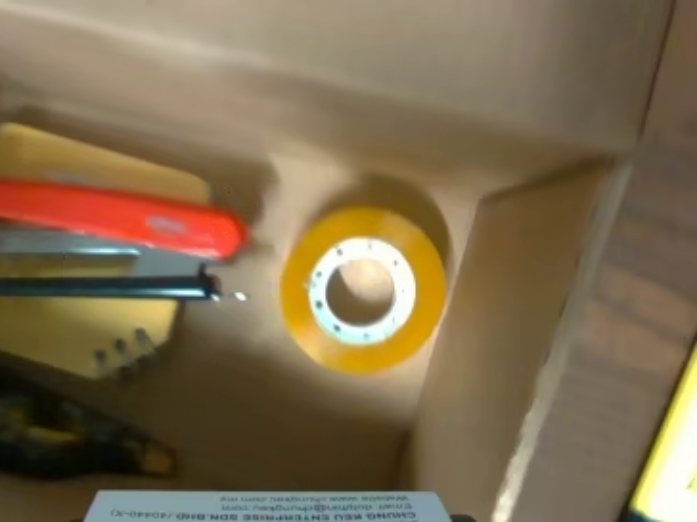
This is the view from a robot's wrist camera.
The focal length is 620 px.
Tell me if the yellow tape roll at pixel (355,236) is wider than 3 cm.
yes
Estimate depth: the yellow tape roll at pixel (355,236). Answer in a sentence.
Along the camera's viewing axis, the yellow tape roll at pixel (355,236) is 20.7 cm out.
